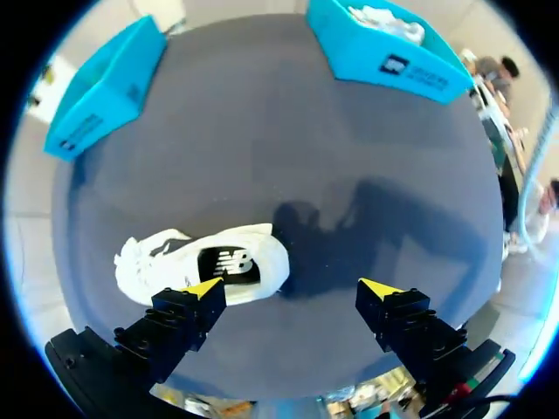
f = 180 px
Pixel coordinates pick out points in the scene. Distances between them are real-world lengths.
dist the spot at pixel (x=184, y=239) to the spot at pixel (x=363, y=220): 27.6 centimetres
distance camera to the spot at pixel (x=184, y=239): 24.0 centimetres
the spot at pixel (x=403, y=145) camera depth: 28.7 centimetres
Euclidean distance the spot at pixel (x=403, y=145) to the spot at pixel (x=354, y=123): 11.0 centimetres
estimated depth of the spot at pixel (x=354, y=123): 27.9 centimetres
d(the spot at pixel (x=320, y=347), the spot at pixel (x=419, y=162)): 39.3 centimetres
